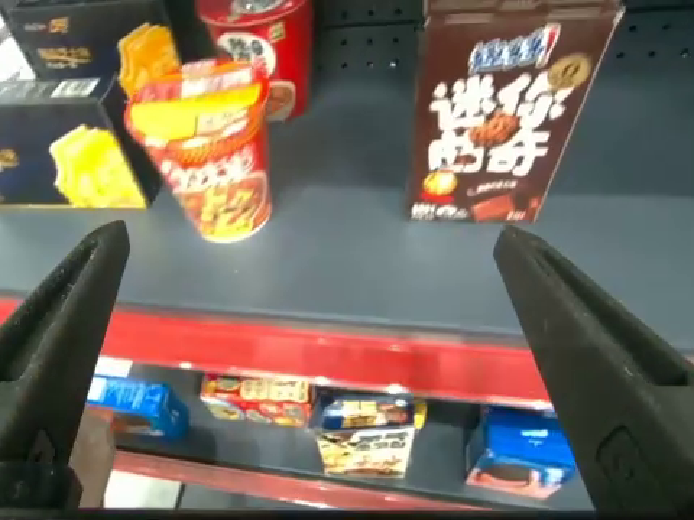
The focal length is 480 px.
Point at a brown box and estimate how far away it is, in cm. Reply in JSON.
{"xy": [506, 107], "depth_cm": 26.9}
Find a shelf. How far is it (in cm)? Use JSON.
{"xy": [362, 275], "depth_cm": 32.9}
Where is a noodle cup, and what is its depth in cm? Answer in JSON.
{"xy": [217, 152], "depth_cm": 28.7}
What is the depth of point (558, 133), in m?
0.278
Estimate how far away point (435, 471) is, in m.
0.630
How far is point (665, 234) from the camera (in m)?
0.321
